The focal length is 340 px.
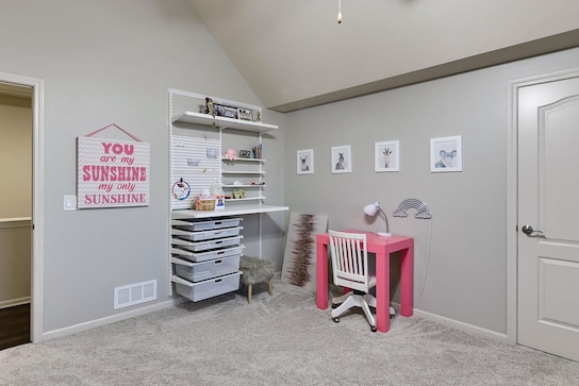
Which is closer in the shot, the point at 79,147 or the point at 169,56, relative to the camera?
the point at 79,147

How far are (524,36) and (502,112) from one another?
588 mm

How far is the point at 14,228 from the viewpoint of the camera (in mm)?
3532

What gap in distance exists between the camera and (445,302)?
10.2 feet

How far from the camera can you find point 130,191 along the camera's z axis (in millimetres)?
3073

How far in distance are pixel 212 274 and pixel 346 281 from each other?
1.28 meters

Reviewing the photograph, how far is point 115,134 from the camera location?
2.99 meters

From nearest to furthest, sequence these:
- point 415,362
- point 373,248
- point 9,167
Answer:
point 415,362 < point 373,248 < point 9,167

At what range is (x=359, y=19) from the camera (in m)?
2.82

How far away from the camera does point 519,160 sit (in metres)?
2.66

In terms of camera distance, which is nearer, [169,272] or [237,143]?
[169,272]

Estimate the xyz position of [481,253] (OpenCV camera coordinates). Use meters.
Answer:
(1.61, 0.51, 2.90)

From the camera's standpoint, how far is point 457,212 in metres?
3.02

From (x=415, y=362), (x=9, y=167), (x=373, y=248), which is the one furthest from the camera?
(x=9, y=167)

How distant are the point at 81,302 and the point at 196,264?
989 mm

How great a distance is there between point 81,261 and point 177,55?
2.17 m

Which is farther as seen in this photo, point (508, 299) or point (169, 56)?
point (169, 56)

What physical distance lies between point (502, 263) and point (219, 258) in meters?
2.46

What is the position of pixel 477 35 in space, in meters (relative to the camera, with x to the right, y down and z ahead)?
(1.37, -1.15, 2.49)

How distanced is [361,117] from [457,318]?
7.09ft

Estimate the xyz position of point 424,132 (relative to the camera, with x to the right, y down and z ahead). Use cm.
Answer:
(127, -57, 321)

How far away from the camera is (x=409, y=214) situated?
3.33 m

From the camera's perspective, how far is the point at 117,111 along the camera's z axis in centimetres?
301
